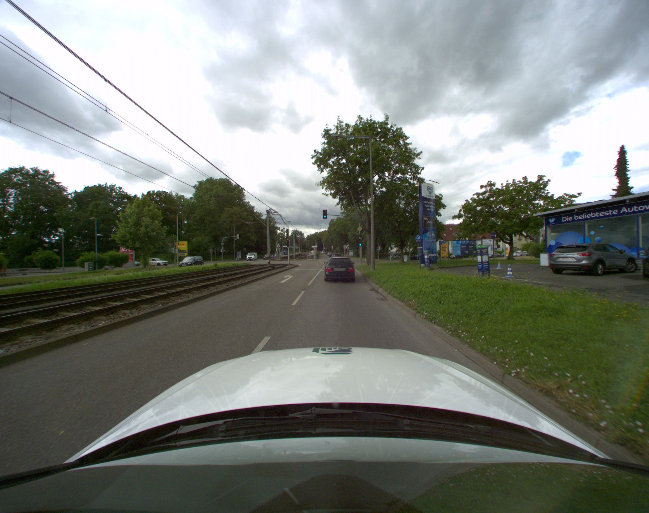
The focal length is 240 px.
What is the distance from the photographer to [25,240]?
4619 cm

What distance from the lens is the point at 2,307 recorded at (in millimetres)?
6733

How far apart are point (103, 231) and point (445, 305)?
216ft

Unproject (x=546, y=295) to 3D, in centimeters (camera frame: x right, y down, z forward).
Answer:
(512, 94, 572)

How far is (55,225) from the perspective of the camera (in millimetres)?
50967

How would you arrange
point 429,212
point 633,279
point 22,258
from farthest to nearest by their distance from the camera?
1. point 22,258
2. point 429,212
3. point 633,279

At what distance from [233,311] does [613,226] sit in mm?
27265

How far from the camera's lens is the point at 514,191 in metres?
28.0

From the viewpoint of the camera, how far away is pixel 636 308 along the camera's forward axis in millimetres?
4597

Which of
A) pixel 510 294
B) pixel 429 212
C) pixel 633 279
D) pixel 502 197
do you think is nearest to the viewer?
pixel 510 294

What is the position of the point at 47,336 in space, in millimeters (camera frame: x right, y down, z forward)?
(-4957, 1420, 4283)

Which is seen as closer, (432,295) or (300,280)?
(432,295)

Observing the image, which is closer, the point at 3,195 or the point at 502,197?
the point at 502,197

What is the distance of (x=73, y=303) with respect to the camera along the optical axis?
742 centimetres

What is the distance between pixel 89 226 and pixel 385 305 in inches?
2505

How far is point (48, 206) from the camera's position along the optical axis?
50.0 metres

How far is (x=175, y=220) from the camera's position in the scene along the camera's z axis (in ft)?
226

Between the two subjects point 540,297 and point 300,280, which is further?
point 300,280

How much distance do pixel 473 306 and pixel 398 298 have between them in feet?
9.24

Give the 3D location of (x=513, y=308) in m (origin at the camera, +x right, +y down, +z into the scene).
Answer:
(3.61, 1.03, 4.75)

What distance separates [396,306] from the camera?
736cm

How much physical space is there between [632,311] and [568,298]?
3.06 ft

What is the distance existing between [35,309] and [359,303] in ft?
29.2
